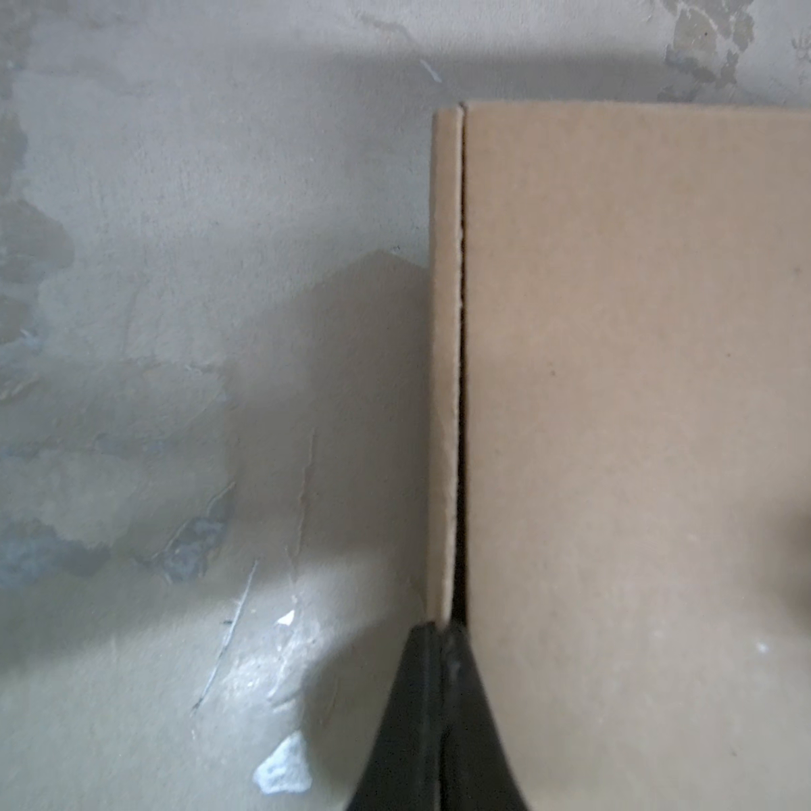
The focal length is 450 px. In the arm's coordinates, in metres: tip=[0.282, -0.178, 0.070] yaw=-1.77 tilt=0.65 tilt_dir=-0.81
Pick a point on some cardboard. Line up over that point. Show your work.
Cardboard: pixel (780, 364)
Where the gripper would land: (360, 569)
Error right in the image ≈ 0.079 m
Error up in the image ≈ 0.057 m
Image right, in the arm's axes = (cos(yaw), sin(yaw)) = (cos(-1.77), sin(-1.77)) = (-0.198, -0.980)
Image up, in the arm's axes = (-sin(yaw), cos(yaw)) = (0.980, -0.198)
Move = error right × image right + error up × image up = 0.079 × (-0.198, -0.980) + 0.057 × (0.980, -0.198) = (0.040, -0.089) m
New position = tip + move = (0.282, -0.178) + (0.040, -0.089) = (0.322, -0.267) m
Distance to move = √(0.040² + (-0.089)²) = 0.098 m
Lined up before moving (within 0.02 m)? 0.098 ≥ 0.02, so no
